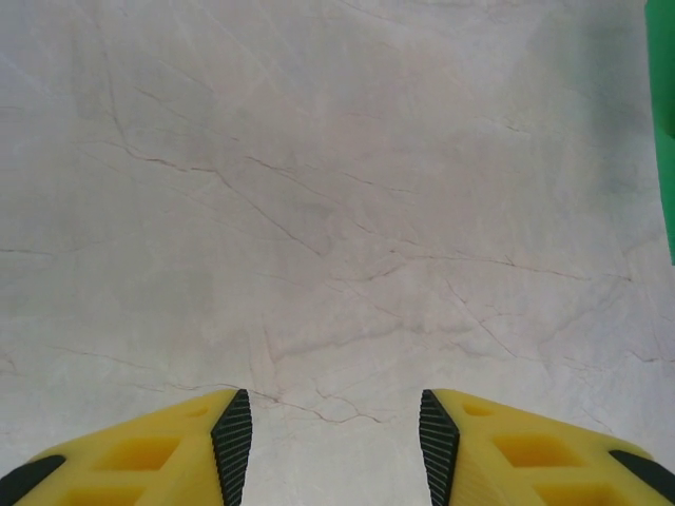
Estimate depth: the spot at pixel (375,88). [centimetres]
21.3

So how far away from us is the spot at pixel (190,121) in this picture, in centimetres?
17.9

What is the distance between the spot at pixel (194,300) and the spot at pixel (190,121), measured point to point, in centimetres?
7.7

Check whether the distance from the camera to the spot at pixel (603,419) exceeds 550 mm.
No

